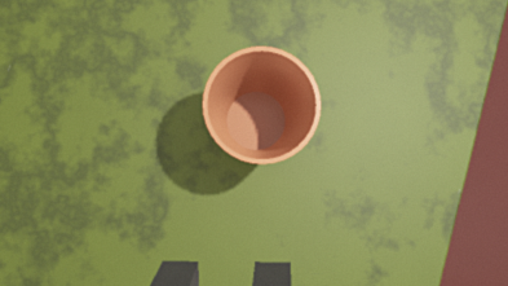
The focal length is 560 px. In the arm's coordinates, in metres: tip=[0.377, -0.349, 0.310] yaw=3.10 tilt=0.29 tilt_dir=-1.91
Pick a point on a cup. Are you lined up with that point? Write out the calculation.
Cup: at (261, 105)
Going straight down, the gripper lands at: (231, 210)
Gap right in the image: about 0.025 m
Gap up in the image: about 0.093 m
Image right, in the arm's axes = (cos(yaw), sin(yaw)) = (cos(3.10), sin(3.10)) = (-0.999, 0.042)
Image up, in the arm's axes = (-sin(yaw), cos(yaw)) = (-0.042, -0.999)
Move = gap right * image right + gap up * image up = 0.025 * (-0.999, 0.042) + 0.093 * (-0.042, -0.999) = (-0.029, -0.092) m
New position = tip + move = (0.377, -0.349) + (-0.029, -0.092) = (0.348, -0.441) m
Length of the move = sqrt((-0.029)^2 + (-0.092)^2) = 0.096 m
Lined up (within 0.02 m)? 0.096 >= 0.02, so no
